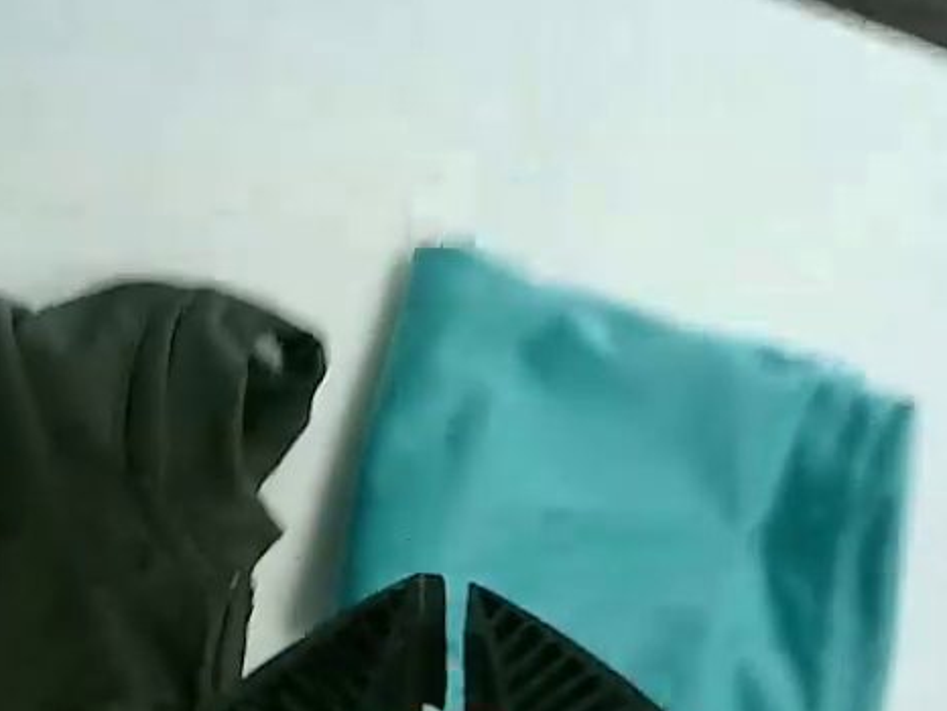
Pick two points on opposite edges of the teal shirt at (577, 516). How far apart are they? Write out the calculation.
True size ≈ 15.9 cm
Edges: (360, 446), (894, 619)
Size in pixels = √((894 - 360)² + (619 - 446)²) = 561 px
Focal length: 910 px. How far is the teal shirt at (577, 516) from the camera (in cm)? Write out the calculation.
Depth = focal length × true size / size in pixels = 910 × 15.9 / 561 = 25.8 cm
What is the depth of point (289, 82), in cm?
29.4
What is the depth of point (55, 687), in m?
0.218
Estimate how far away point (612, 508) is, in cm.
26.2
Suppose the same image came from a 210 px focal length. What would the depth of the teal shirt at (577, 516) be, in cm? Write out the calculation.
Depth = focal length × true size / size in pixels = 210 × 15.9 / 561 = 6.0 cm
